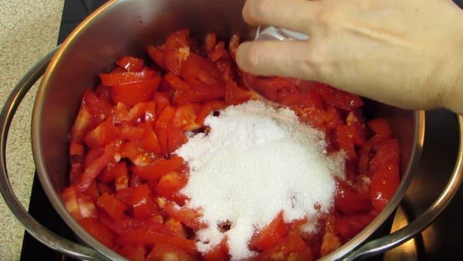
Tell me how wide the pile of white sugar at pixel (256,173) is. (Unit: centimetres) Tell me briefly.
About 9.5 cm across.
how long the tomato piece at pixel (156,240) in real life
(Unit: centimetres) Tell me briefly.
Best guess, 4.7 cm.
